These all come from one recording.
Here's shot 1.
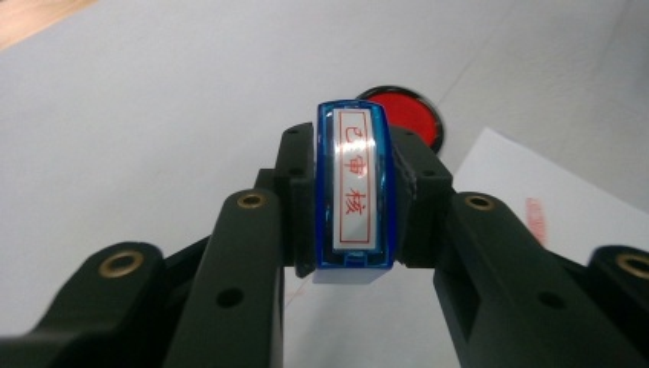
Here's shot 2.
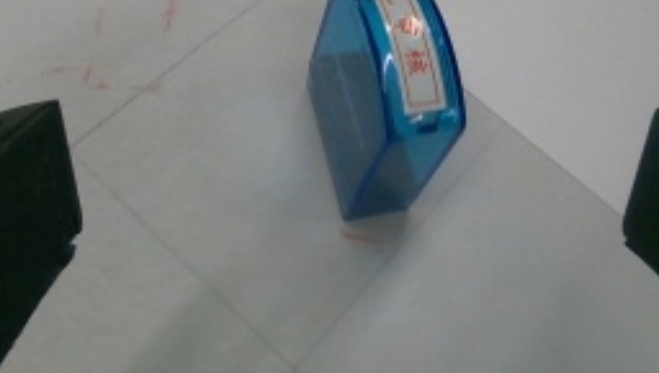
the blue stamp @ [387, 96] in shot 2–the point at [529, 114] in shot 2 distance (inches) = 3.5
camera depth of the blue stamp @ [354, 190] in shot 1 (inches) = 3.3
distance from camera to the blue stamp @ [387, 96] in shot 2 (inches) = 4.8
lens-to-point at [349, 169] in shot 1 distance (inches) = 3.3
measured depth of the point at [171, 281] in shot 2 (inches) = 6.0
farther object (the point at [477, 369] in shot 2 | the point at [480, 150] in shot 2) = point at [480, 150] in shot 2
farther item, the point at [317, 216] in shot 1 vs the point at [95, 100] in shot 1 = point at [95, 100] in shot 1
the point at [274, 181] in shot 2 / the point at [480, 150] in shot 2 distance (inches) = 2.7
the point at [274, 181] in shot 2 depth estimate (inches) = 6.6
